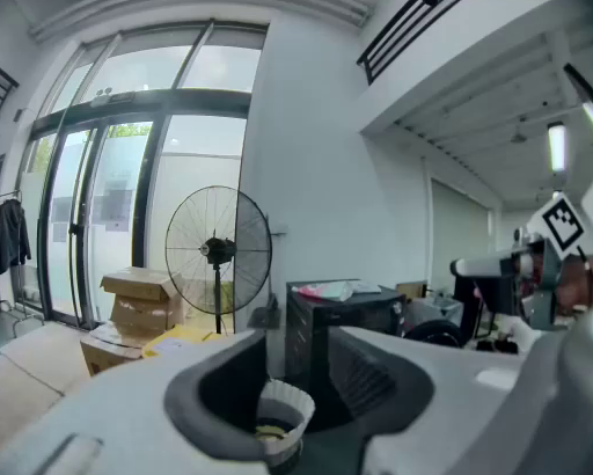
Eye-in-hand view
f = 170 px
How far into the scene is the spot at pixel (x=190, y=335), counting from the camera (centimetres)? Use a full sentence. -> Along the camera's viewing axis, the spot at pixel (x=190, y=335) is 83.6 cm out.
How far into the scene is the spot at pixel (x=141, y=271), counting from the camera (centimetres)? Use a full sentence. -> Along the camera's viewing axis, the spot at pixel (x=141, y=271) is 114.1 cm out.
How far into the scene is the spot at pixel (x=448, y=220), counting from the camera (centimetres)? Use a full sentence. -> Along the camera's viewing axis, the spot at pixel (x=448, y=220) is 237.5 cm out.
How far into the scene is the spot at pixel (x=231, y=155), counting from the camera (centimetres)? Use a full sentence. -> Along the camera's viewing axis, the spot at pixel (x=231, y=155) is 164.9 cm out.
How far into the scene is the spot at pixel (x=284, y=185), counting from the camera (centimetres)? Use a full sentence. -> Along the camera's viewing axis, the spot at pixel (x=284, y=185) is 144.4 cm out.
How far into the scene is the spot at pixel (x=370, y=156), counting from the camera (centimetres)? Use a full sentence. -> Along the camera's viewing axis, the spot at pixel (x=370, y=156) is 172.5 cm out.
